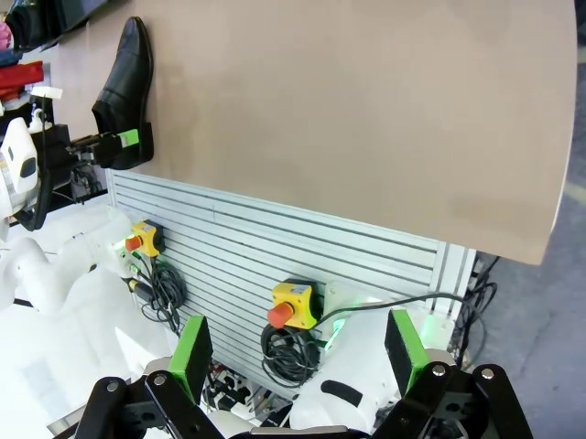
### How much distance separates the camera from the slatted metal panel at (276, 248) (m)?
0.660 m

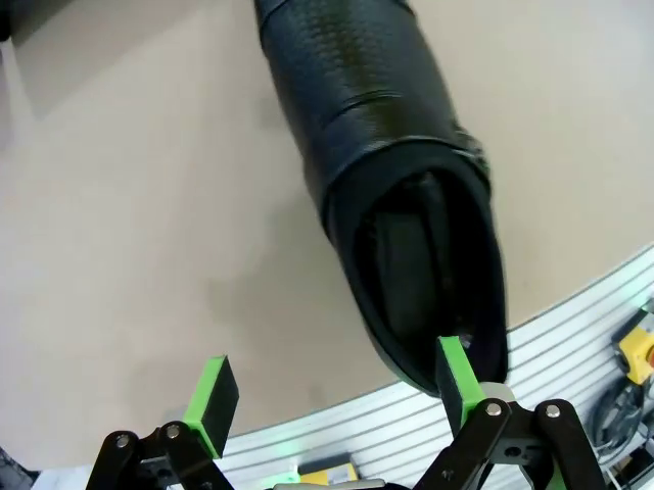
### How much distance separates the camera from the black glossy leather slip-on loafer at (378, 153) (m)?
0.124 m

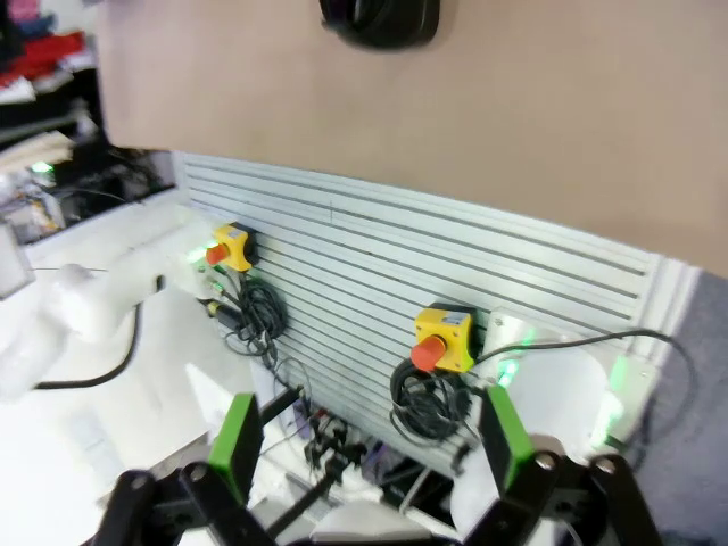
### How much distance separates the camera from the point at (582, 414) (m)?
0.422 m

